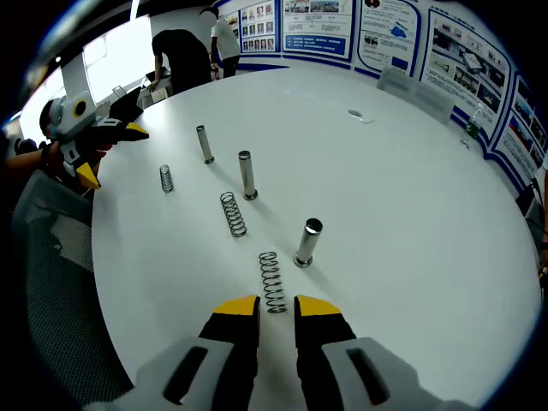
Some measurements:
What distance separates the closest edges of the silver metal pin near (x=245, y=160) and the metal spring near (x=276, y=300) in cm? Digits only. 6.6
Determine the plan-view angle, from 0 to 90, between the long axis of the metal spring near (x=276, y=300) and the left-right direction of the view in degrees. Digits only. 80
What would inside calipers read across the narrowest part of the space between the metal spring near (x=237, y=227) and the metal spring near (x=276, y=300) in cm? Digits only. 2.8
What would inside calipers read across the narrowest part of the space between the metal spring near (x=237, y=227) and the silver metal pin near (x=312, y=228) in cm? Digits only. 5.5
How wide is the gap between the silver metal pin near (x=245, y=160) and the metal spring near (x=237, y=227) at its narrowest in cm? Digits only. 1.0
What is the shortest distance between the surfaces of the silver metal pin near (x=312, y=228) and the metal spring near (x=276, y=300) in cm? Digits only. 1.4
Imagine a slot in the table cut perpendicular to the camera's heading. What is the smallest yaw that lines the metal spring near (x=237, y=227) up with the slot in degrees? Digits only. 67
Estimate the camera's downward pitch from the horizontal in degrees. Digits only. 51
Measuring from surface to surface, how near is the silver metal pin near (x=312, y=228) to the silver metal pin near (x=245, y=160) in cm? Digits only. 8.3
